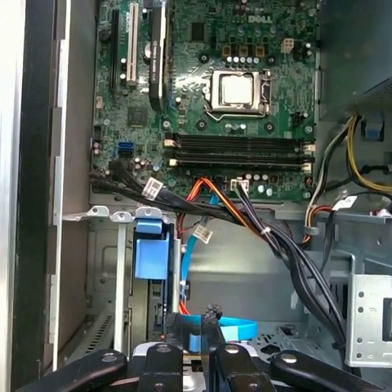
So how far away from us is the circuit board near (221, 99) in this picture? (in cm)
36 cm
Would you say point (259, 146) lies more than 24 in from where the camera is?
no
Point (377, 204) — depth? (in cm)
37 cm
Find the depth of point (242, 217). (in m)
0.31 m
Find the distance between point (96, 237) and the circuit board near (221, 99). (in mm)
209 mm
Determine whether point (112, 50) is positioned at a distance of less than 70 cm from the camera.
yes
